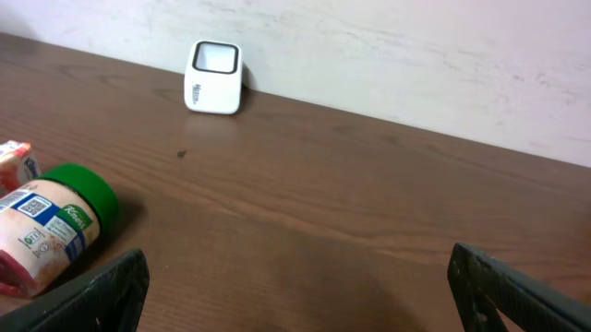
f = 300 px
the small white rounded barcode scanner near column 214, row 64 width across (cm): 8.6
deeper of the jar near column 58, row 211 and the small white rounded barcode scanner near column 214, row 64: small white rounded barcode scanner
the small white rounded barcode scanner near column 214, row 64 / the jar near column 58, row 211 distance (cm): 34.9
